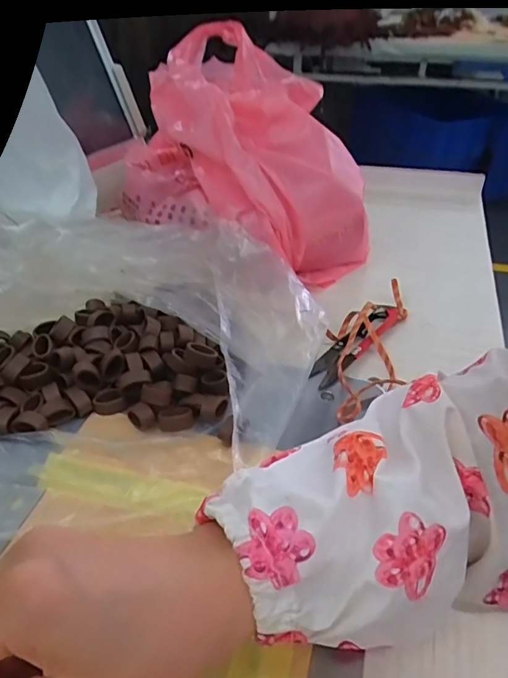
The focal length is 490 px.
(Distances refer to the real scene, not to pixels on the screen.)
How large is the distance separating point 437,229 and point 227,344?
12.23 inches

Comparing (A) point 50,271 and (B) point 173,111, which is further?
(B) point 173,111

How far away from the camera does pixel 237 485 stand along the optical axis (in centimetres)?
20.5

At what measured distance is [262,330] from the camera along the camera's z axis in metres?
0.349

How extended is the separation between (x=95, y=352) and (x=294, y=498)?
0.196m

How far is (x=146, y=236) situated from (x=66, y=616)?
0.945 ft

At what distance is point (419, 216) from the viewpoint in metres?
0.541

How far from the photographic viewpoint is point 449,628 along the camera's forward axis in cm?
22.0

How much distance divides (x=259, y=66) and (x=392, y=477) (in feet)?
1.383

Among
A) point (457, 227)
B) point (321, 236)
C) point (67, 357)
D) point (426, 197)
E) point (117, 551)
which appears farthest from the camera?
point (426, 197)

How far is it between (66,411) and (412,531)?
22.1cm

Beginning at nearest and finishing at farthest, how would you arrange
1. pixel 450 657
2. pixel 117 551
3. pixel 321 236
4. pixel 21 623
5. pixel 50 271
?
1. pixel 21 623
2. pixel 117 551
3. pixel 450 657
4. pixel 50 271
5. pixel 321 236

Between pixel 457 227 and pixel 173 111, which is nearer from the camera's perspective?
pixel 173 111

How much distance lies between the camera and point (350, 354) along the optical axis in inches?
13.97

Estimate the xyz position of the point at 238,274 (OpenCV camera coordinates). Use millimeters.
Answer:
(-12, -50, 383)

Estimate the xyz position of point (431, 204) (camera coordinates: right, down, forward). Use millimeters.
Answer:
(204, -154, 567)

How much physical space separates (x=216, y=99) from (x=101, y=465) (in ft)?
1.035

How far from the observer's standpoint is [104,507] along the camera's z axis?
261mm

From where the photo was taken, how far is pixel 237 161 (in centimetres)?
40.0

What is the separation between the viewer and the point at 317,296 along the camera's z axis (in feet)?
1.416

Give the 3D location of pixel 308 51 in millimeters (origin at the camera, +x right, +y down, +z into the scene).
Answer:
(243, -1279, 2195)

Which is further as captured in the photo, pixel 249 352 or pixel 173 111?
pixel 173 111

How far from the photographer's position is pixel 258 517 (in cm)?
18.5
